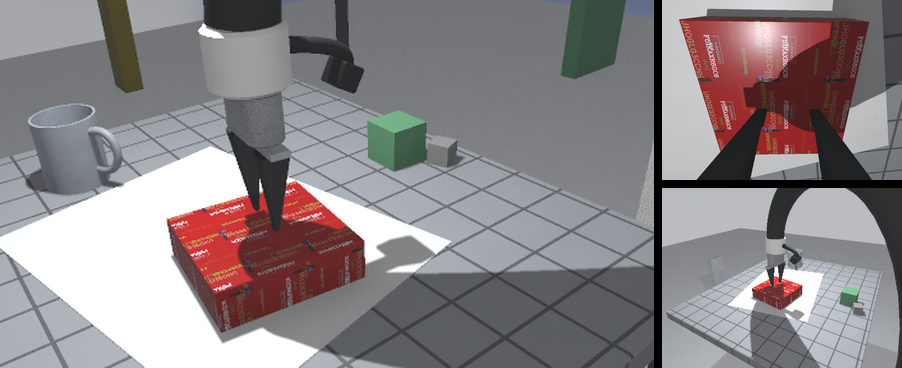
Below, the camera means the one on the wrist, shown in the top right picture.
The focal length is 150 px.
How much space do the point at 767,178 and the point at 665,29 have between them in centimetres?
25.1

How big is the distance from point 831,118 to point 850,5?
4.24 inches

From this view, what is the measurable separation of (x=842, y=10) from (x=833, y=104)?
0.087 metres

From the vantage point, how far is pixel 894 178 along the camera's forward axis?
259 mm

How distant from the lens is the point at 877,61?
161mm

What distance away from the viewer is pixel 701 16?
0.492 ft

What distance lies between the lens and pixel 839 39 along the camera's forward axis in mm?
113

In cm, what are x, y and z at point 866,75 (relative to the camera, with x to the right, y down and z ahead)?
(9.8, -1.6, 16.9)

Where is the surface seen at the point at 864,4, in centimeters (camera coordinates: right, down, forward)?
(7.6, -7.9, 13.7)

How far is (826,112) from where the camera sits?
14.6cm

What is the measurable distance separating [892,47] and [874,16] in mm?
41

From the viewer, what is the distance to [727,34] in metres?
0.116

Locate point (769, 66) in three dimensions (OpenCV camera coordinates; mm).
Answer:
(-9, -19, 127)

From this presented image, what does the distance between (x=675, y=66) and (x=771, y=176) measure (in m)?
0.217

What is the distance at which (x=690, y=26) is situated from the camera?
0.378 ft

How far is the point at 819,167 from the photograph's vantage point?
251 millimetres

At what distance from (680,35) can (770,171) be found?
0.228m

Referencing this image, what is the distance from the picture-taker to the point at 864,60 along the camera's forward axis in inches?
6.34
